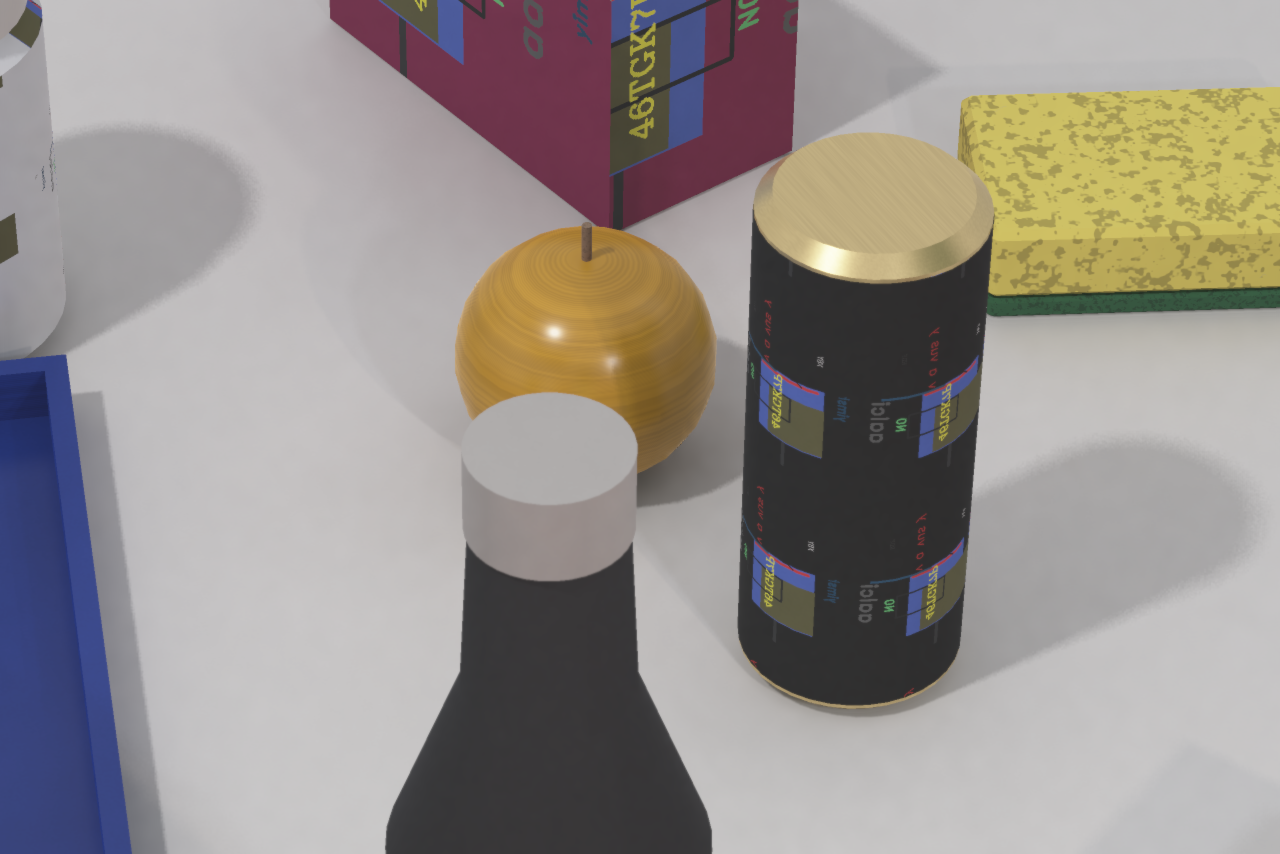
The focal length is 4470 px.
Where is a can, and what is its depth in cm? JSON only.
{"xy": [861, 417], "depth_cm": 98.8}
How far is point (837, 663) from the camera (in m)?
1.03
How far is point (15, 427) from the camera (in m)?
1.12
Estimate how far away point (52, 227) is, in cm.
113.1
